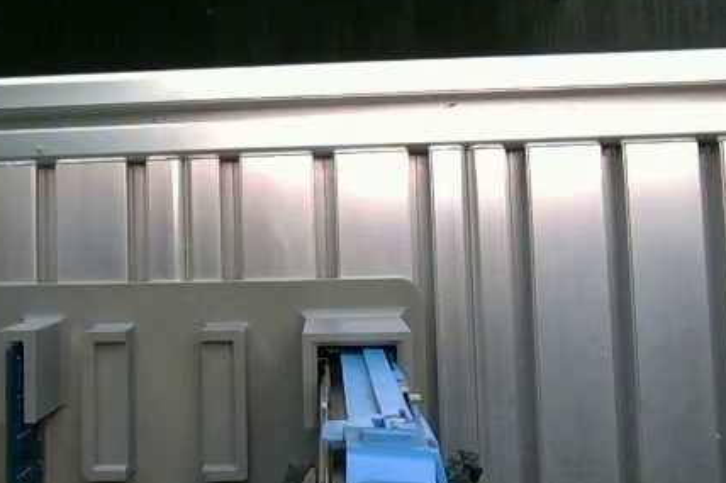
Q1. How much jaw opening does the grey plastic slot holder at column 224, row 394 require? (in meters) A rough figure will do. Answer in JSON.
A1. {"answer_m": 0.02}

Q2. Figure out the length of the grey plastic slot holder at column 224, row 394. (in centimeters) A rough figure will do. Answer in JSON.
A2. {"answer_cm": 6}

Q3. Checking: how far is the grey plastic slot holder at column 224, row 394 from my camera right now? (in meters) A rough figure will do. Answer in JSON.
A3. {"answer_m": 0.26}

